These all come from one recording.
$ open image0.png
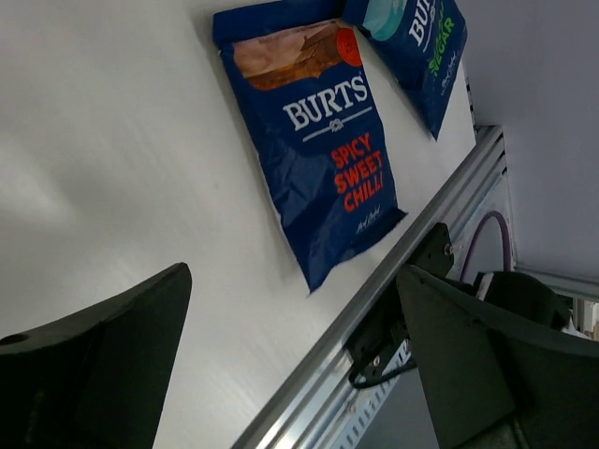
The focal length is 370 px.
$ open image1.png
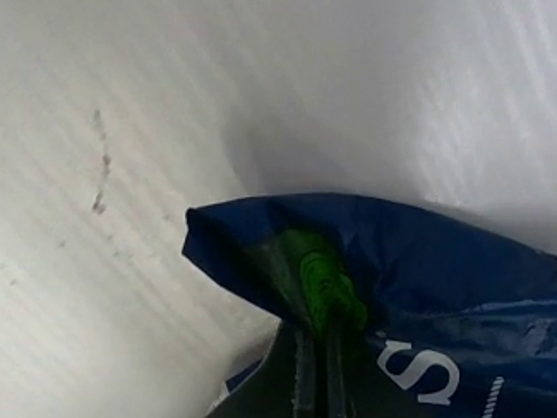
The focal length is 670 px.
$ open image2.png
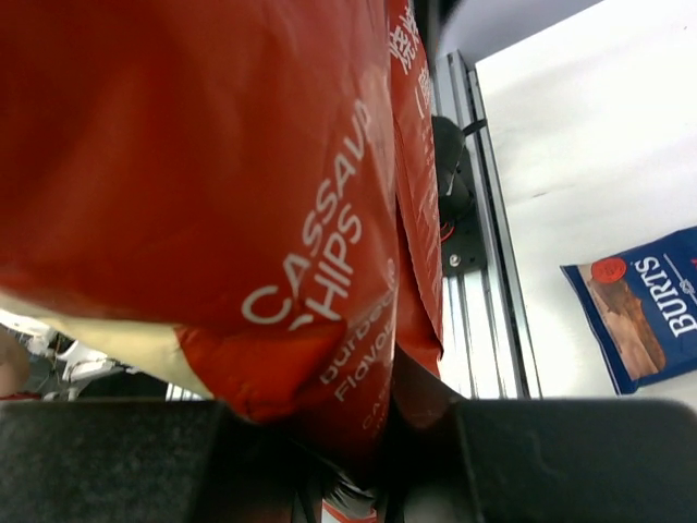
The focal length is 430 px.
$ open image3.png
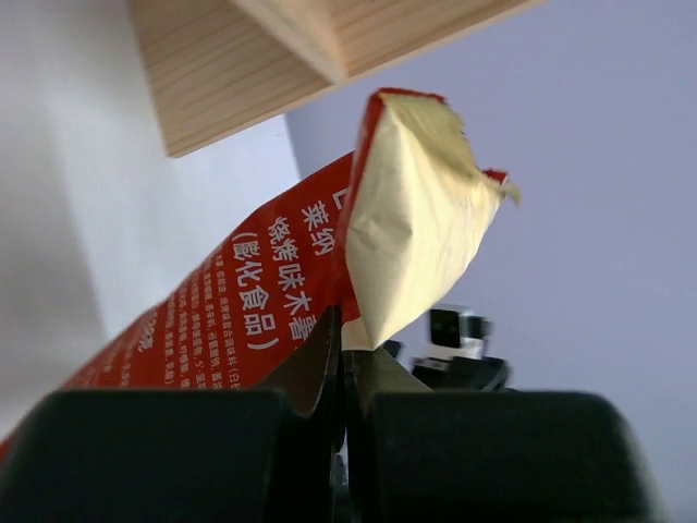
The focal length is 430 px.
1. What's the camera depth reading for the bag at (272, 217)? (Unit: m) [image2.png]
0.053 meters
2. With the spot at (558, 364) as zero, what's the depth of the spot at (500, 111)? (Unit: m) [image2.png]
0.178 meters
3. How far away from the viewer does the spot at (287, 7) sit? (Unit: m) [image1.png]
0.123 meters
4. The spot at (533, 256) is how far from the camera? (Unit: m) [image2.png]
0.482 meters
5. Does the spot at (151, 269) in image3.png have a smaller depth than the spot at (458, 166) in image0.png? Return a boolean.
true
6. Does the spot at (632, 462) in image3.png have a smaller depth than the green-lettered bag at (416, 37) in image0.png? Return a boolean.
true
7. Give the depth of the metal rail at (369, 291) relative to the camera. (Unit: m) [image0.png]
0.370 meters
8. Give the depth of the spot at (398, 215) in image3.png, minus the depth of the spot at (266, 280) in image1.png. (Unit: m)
-0.032 meters
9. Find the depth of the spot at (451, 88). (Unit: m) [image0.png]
0.400 meters
